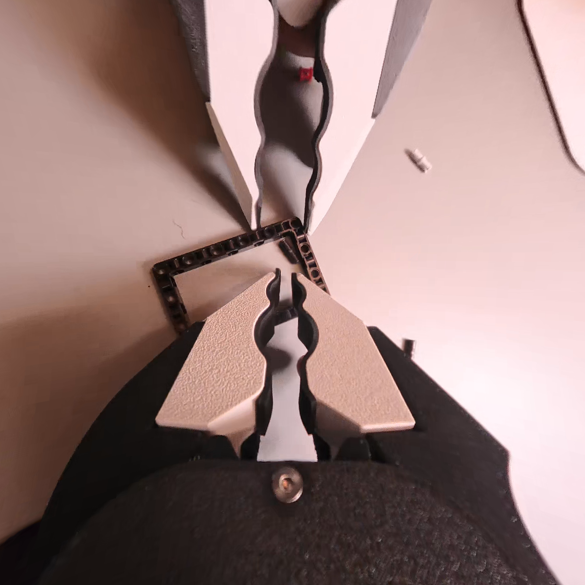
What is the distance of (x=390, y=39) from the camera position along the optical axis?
10.5 centimetres

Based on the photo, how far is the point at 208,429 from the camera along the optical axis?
0.202 ft

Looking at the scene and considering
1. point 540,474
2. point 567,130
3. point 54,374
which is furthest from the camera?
point 567,130

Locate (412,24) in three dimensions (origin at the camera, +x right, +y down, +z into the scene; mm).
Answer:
(45, -100, 103)

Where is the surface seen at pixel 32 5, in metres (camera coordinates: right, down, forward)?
(-0.151, -0.166, 0.155)

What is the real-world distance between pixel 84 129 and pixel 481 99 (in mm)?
264

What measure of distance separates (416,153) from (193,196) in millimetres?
147

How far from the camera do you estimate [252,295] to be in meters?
0.110

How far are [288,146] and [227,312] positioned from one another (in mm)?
125

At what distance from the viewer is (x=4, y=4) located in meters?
0.153

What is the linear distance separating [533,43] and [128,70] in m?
0.289

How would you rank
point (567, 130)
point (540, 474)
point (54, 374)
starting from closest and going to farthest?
point (54, 374), point (540, 474), point (567, 130)

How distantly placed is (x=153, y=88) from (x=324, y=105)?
111 mm

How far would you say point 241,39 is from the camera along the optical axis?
103 mm

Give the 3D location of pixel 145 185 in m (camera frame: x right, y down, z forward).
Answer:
(-0.087, -0.062, 0.155)

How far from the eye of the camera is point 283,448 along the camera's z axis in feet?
0.496

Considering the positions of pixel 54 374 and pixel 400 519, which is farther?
pixel 54 374

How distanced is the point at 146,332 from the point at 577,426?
28.6cm

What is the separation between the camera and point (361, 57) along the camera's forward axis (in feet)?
0.354

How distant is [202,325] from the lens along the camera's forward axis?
0.307ft

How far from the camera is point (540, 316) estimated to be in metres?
0.187

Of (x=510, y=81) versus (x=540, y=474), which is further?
(x=510, y=81)
